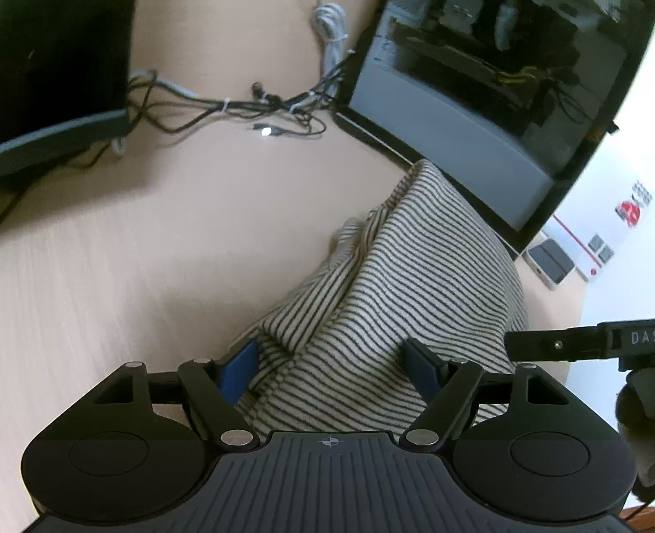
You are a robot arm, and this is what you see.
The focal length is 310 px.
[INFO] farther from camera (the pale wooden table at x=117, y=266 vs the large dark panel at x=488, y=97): the large dark panel
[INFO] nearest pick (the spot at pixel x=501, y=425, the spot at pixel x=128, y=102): the spot at pixel x=501, y=425
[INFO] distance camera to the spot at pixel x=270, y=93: 15.8 inches
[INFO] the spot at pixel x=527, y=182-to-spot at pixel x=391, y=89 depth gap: 3.2 inches
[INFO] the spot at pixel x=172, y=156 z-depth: 11.3 inches
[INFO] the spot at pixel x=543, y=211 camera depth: 11.5 inches
